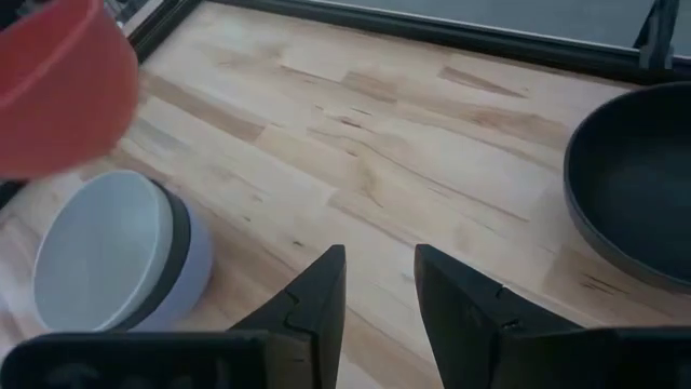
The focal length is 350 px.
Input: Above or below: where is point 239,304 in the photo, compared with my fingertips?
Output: below
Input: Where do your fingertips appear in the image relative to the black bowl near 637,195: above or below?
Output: below
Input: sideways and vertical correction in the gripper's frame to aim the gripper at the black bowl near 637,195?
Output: 8.7 inches right, 1.6 inches down
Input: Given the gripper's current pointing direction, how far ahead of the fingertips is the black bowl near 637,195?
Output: approximately 6.5 inches
